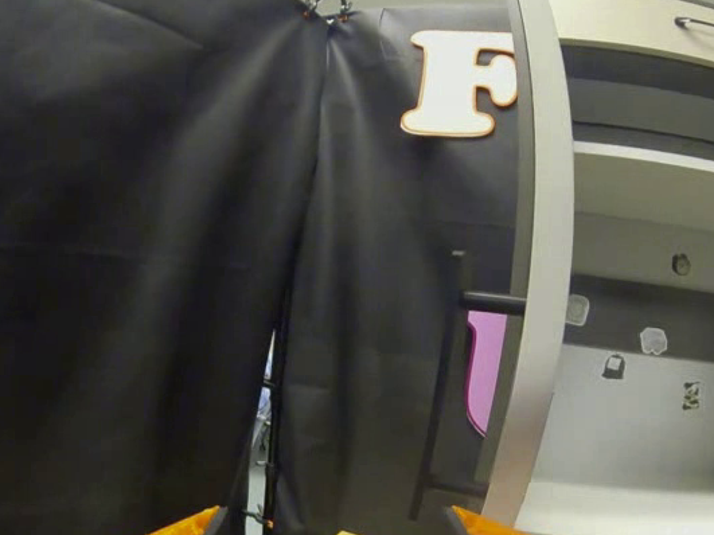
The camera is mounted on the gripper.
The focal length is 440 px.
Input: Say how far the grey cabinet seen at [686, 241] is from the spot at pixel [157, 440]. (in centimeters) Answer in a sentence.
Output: I get 80 cm.
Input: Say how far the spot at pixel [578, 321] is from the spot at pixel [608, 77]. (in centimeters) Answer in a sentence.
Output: I get 39 cm.
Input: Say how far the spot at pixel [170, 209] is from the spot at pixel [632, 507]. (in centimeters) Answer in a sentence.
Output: I get 70 cm.
